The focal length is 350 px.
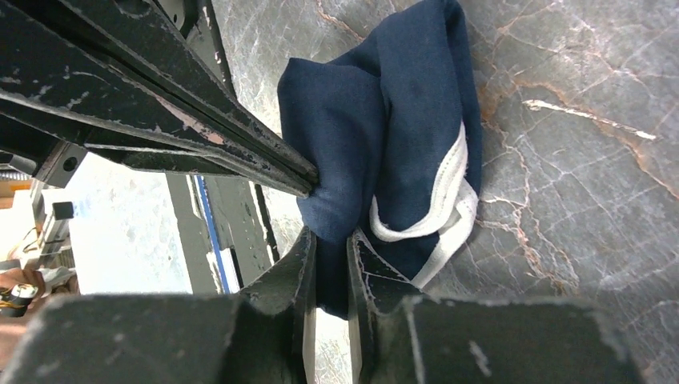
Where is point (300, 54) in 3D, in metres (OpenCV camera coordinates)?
(-0.019, -0.070, 0.176)

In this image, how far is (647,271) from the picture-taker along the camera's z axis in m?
0.093

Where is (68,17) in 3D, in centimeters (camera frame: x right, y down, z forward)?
(-6.3, -4.1, 8.0)

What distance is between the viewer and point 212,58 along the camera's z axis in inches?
9.14

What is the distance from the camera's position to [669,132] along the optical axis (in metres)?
0.087

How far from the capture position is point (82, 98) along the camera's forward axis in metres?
0.083

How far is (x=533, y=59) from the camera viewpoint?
10.6cm

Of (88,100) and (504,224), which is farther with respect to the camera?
(504,224)

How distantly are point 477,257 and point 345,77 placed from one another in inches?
3.16

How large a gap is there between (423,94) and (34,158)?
5.44 inches

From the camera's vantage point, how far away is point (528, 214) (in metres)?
0.111

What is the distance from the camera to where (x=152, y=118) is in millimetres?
94

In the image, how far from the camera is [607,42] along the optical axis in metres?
0.094

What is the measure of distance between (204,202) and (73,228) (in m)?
0.485

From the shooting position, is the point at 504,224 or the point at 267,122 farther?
the point at 267,122

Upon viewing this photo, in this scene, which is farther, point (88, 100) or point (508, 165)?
point (508, 165)

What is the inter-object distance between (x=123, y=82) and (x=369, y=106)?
76mm

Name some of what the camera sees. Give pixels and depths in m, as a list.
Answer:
- navy underwear (384, 120): 0.128 m
